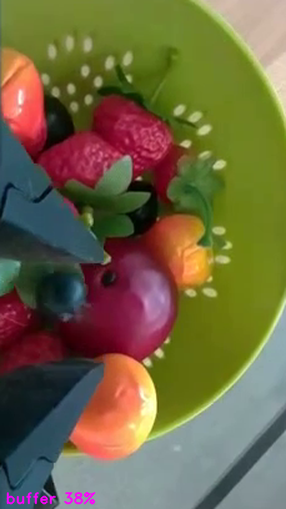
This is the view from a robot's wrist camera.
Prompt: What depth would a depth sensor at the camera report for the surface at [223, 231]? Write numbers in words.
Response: Eighteen centimetres

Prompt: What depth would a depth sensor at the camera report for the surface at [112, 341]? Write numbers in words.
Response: Thirteen centimetres

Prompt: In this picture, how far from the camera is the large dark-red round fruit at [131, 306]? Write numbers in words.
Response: Thirteen centimetres

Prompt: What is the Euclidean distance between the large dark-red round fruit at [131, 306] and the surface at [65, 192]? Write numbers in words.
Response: Four centimetres

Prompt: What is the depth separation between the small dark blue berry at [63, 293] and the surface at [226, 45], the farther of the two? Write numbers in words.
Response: Two centimetres

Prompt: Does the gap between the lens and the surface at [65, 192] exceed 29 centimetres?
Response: No

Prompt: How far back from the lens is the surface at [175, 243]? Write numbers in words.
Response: Sixteen centimetres

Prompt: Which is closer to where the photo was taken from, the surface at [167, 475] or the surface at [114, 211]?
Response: The surface at [114, 211]

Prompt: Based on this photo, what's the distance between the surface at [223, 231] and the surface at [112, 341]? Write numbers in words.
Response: Seven centimetres

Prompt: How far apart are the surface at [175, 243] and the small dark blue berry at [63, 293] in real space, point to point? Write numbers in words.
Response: Six centimetres

